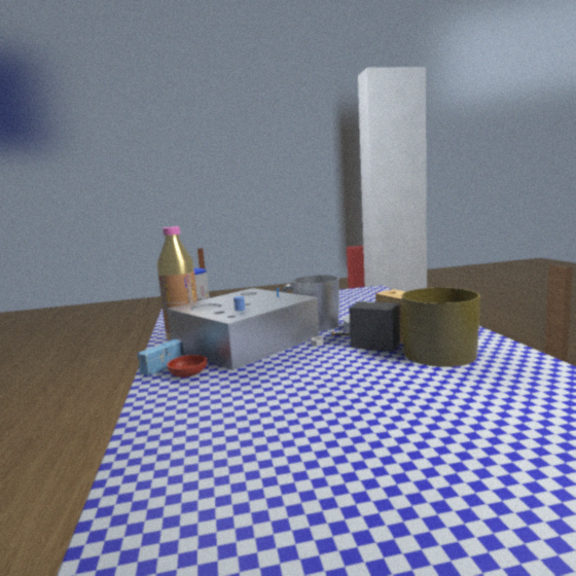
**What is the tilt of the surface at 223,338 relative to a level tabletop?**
About 90 deg.

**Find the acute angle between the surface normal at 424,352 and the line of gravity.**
About 88 deg.

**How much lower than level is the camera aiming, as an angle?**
About 11 deg.

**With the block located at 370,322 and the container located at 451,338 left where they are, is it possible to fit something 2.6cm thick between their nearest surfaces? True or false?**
False.

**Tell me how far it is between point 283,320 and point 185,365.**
About 17.2cm.

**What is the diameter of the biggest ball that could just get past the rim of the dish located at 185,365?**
About 5.4cm.

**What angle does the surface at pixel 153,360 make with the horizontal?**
About 90 deg.

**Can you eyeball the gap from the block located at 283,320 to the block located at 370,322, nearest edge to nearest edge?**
About 7.4cm.

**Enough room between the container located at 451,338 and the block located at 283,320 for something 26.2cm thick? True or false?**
False.

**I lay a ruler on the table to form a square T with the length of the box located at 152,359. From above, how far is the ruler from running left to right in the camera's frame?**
About 34 deg.

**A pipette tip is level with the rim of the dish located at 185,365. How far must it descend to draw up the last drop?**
About 1.4cm.

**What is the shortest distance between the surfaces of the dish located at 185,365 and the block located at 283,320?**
About 1.6cm.

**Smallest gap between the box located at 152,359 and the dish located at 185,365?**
About 1.6cm.

